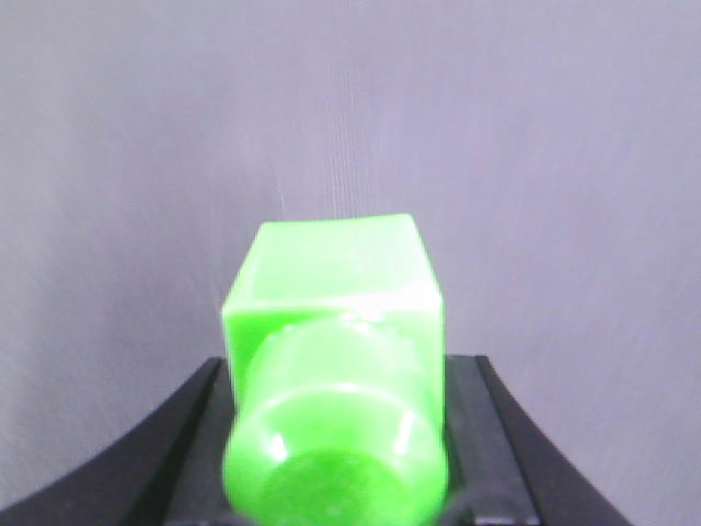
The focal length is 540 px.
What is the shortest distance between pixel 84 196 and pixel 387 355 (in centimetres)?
27.4

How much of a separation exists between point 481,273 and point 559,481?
219 millimetres

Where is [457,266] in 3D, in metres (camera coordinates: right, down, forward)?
(0.064, 0.015, 0.292)

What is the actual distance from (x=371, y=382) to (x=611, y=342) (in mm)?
239

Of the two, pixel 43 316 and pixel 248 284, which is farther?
pixel 43 316

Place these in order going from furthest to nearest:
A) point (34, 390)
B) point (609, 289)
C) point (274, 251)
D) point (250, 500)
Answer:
point (609, 289), point (34, 390), point (274, 251), point (250, 500)

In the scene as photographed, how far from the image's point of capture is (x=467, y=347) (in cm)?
27.4

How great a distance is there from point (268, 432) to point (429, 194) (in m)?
0.246

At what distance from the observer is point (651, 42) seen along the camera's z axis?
0.359 metres

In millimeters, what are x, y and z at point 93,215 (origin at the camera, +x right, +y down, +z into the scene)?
(-137, -13, 305)

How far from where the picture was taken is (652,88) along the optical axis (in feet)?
1.127

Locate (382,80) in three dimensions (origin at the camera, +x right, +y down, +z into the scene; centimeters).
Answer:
(2.8, -10.1, 34.5)

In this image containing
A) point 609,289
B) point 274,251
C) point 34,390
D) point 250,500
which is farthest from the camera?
point 609,289

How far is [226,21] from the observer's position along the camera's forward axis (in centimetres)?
36.5

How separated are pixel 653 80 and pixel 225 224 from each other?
28.2 centimetres

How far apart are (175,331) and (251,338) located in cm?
20.0

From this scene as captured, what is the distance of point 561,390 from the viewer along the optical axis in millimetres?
265

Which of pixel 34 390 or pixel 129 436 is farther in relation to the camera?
pixel 34 390

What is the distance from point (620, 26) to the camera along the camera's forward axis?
14.31 inches

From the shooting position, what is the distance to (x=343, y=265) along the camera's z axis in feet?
0.339

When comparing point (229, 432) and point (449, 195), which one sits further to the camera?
point (449, 195)

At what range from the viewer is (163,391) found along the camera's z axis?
0.266m

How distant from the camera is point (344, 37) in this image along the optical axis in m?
0.359
